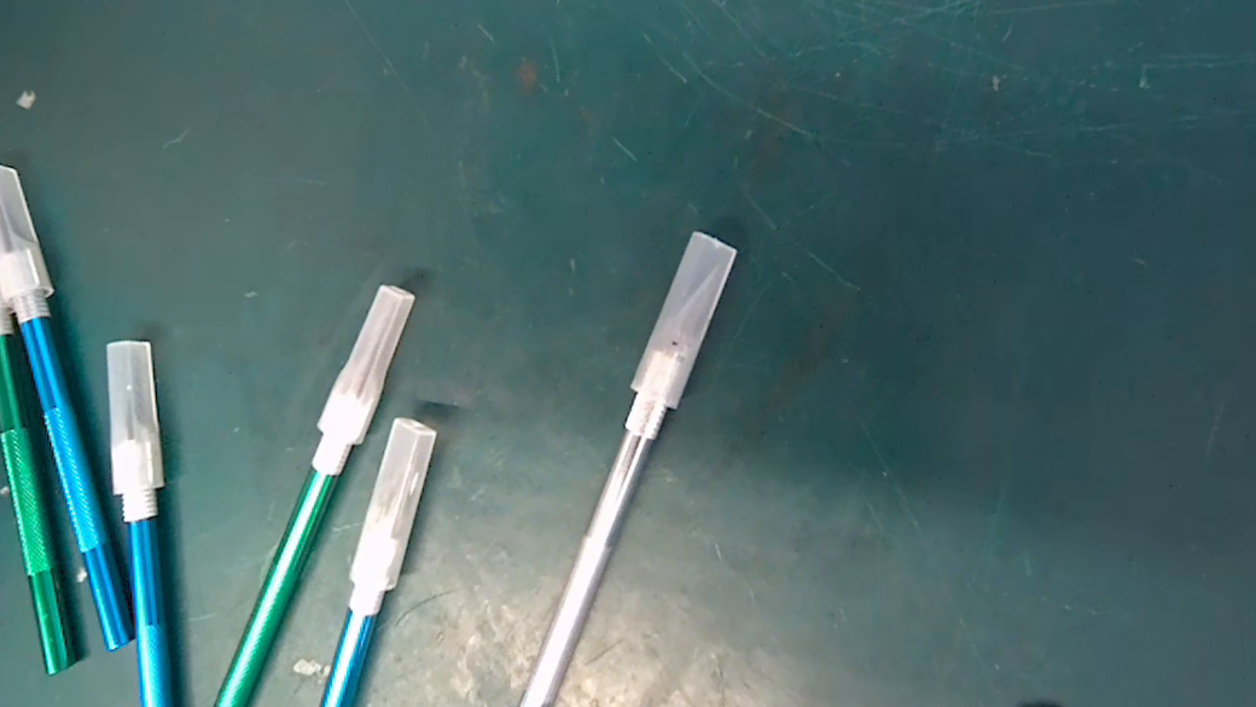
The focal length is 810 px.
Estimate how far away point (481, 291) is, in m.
0.223
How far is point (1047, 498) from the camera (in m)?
0.190
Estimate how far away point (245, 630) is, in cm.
22.6
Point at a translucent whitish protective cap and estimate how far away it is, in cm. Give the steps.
Pixel: (349, 410)
Endpoints: (324, 473), (398, 288)
Apparent span = √((398 − 324)² + (473 − 288)²) = 199 px
Physical span ≈ 5.1 cm
Distance = focal length × physical span ÷ apparent span = 810 × 5.1 ÷ 199 = 20.8 cm
